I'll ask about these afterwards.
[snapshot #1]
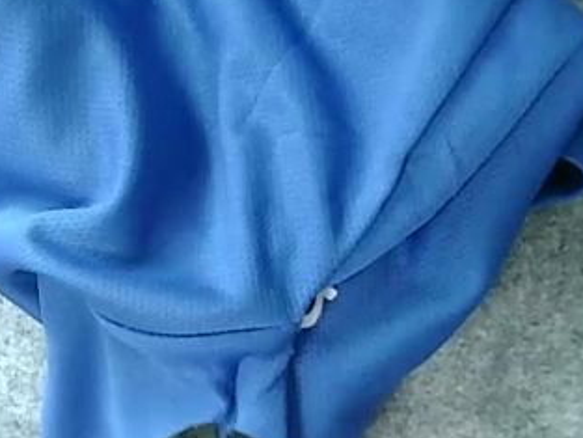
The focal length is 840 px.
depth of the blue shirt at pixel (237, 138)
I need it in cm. 18.8 centimeters
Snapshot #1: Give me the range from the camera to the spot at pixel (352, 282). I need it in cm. 18.6 centimeters
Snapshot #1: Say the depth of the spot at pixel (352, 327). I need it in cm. 18.5 centimeters
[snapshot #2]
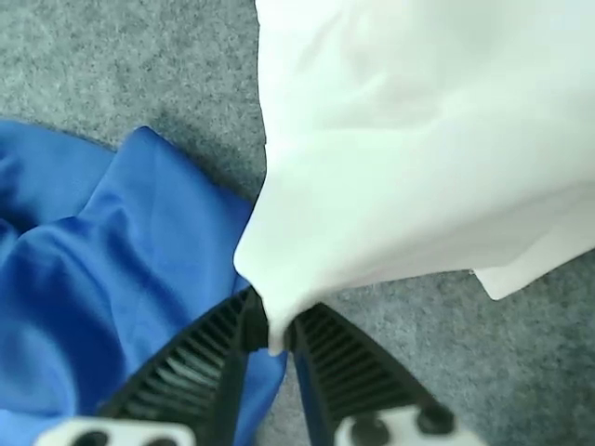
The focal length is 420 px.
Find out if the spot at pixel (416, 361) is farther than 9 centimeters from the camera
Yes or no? yes
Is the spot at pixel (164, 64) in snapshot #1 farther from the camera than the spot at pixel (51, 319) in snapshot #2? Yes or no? yes
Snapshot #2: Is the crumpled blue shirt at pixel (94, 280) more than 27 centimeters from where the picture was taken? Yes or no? no
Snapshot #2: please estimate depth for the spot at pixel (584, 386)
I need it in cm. 18.4 centimeters
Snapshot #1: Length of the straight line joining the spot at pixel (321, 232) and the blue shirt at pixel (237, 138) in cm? 3.0 centimeters
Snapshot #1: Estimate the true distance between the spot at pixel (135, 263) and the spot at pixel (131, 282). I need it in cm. 0.5 centimeters
